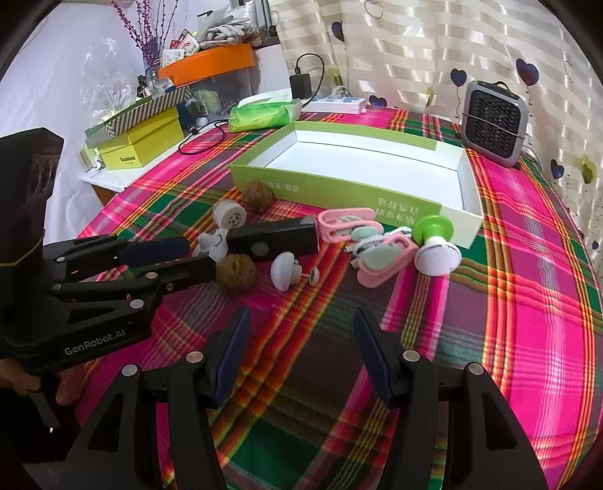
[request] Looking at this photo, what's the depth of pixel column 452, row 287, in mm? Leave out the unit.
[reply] 140
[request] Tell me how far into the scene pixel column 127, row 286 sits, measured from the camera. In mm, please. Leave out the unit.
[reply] 93
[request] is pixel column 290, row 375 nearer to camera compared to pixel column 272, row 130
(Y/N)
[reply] Y.
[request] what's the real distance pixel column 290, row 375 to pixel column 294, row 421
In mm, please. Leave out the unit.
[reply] 27
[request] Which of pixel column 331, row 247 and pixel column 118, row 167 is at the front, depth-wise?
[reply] pixel column 331, row 247
